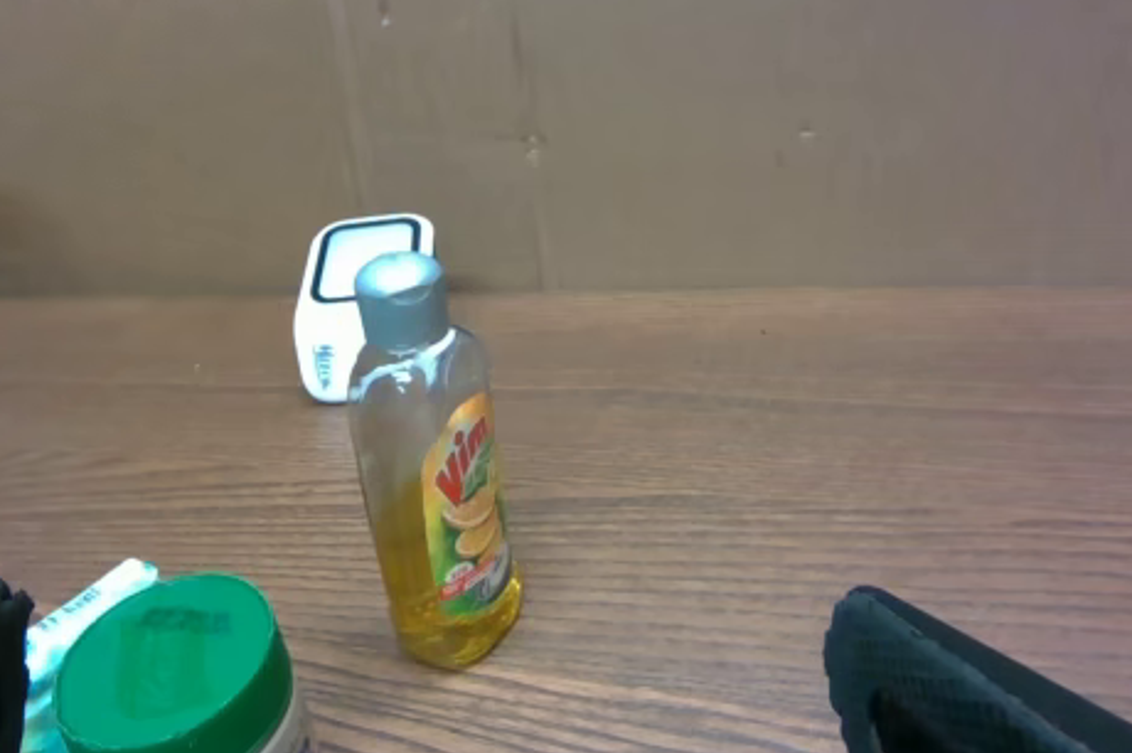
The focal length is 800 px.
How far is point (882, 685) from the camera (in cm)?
8.4
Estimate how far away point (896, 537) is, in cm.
34.9
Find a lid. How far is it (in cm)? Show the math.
Location: (173, 680)
Opposite edges: (60, 675), (291, 675)
Apparent size = 291 - 60 = 231 px
Actual size ≈ 6.7 cm
Distance from the camera = focal length * actual size / apparent size = 800 * 6.7 / 231 = 23.2 cm
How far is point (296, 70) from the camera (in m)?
0.638
